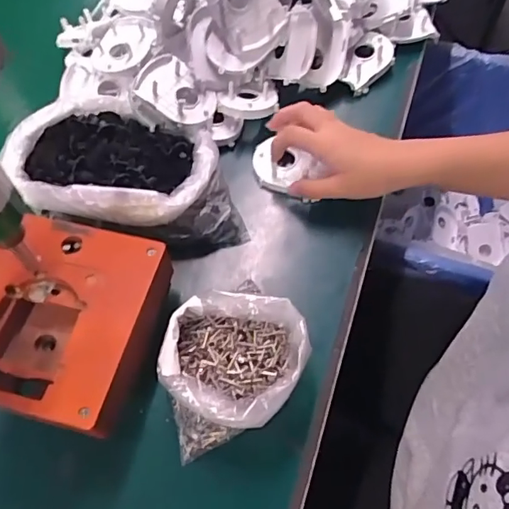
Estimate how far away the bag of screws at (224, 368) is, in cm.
40.0
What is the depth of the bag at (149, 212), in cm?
48.7
